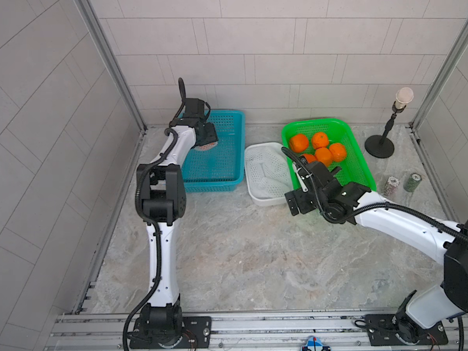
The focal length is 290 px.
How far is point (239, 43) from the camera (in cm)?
97.8
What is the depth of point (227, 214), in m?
0.96
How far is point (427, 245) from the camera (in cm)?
48.5
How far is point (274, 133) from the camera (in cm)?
119.8
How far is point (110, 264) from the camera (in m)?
0.84
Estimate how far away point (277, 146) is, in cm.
109.6
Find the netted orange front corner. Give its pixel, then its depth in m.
(338, 151), 1.061 m
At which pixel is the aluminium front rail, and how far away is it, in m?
(242, 341), 0.728 m
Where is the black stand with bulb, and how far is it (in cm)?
(379, 146), 114.1 cm
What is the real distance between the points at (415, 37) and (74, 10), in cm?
107.0
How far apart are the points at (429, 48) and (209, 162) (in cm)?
88.3
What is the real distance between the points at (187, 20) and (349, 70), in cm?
59.2
